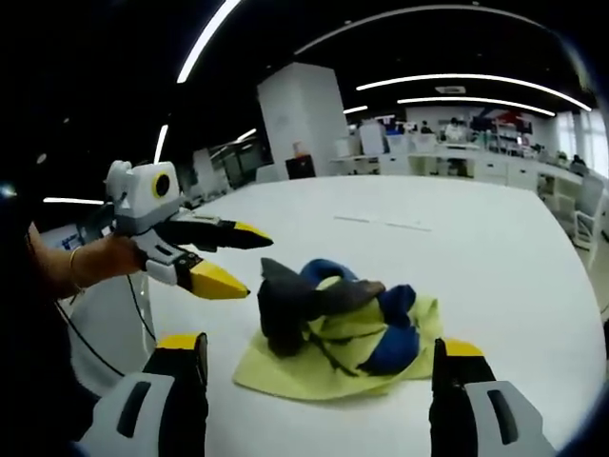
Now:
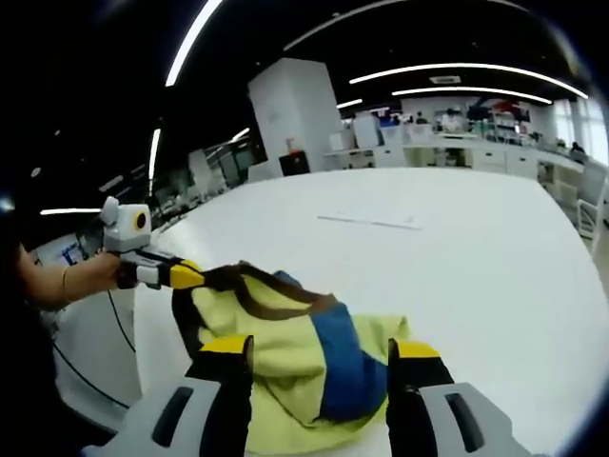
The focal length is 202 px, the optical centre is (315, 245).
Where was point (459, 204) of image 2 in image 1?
[461, 210]
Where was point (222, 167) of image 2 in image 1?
[225, 167]
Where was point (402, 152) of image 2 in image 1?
[406, 161]
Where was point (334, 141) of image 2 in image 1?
[340, 147]
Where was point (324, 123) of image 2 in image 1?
[331, 128]
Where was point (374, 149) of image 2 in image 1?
[379, 157]
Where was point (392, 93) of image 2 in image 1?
[397, 101]
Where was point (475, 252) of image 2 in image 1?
[475, 251]
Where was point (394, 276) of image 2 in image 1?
[407, 267]
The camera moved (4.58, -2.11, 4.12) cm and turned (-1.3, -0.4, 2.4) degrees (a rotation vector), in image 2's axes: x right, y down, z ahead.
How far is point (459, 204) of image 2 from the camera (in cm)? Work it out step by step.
Same point in image 1: (461, 210)
Lens distortion: too large to triangulate
Estimated depth ≈ 41.7 cm
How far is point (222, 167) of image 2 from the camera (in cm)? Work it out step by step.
Same point in image 1: (225, 167)
Lens distortion: too large to triangulate
Estimated depth ≈ 528.2 cm
